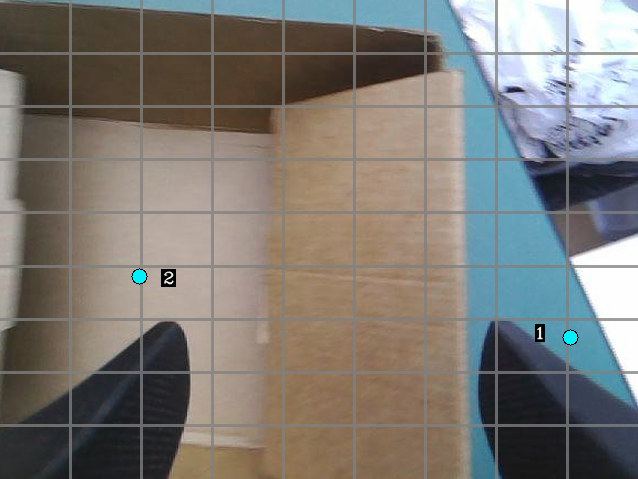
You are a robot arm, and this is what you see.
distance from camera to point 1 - 30 centimeters.
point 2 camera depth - 31 centimeters.
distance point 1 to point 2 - 24 centimeters.
